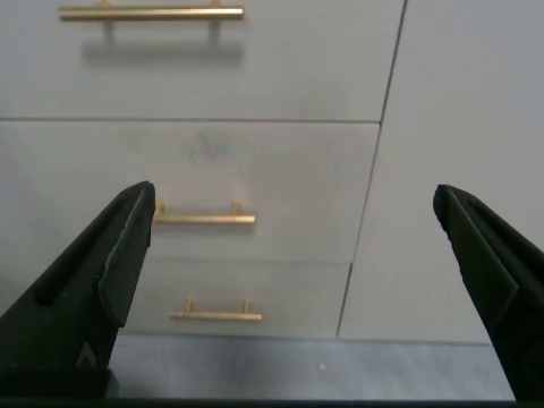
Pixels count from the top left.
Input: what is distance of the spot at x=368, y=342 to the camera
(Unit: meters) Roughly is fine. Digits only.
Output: 0.72
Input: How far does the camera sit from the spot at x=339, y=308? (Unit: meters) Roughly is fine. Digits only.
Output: 0.62
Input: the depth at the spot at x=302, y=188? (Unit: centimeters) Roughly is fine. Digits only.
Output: 42
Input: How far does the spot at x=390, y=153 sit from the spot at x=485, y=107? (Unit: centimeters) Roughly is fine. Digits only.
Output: 10
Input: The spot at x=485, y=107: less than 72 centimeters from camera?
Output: yes
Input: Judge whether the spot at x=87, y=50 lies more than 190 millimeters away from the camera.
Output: yes
